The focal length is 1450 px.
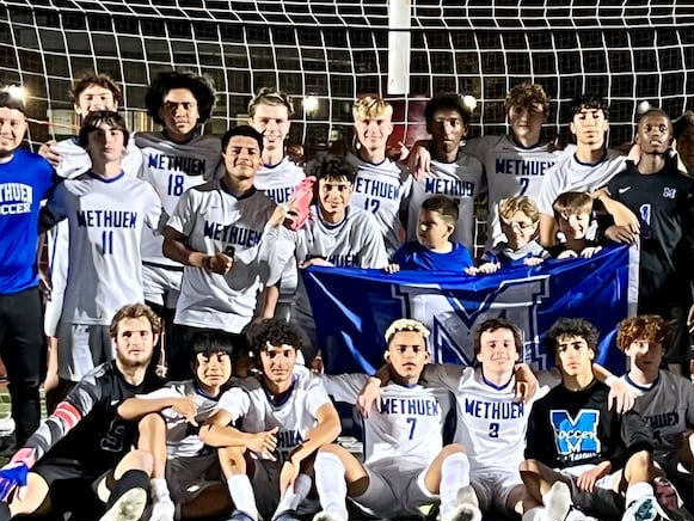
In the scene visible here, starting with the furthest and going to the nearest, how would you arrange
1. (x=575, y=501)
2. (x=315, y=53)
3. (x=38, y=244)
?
(x=315, y=53) → (x=38, y=244) → (x=575, y=501)

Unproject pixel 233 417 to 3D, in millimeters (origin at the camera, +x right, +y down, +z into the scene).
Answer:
(-383, 532, 4945)

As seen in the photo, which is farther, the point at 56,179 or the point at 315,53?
the point at 315,53

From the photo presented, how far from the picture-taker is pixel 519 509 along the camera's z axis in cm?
487

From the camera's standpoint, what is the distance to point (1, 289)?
18.3ft

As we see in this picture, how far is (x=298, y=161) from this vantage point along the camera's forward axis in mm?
6157

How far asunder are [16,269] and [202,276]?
70 cm

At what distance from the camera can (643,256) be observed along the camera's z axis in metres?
5.70

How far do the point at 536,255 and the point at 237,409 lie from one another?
1.39m

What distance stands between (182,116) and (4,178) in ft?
2.36

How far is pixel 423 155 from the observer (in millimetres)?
5764

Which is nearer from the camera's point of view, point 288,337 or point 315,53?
point 288,337

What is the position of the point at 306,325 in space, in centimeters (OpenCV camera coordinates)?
(-15, 25, 559)

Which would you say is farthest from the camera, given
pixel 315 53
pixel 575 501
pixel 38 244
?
pixel 315 53

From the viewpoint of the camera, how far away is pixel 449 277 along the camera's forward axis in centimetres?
547

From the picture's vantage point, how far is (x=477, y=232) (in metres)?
6.24

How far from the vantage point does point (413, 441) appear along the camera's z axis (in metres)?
5.01

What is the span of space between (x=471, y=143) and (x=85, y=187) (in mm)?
1563

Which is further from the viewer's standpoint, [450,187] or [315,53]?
[315,53]

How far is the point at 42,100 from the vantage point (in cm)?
1187

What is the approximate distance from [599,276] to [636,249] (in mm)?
204

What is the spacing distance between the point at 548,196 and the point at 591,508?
1487 mm

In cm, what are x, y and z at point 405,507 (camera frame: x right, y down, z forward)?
(20, 86, 504)
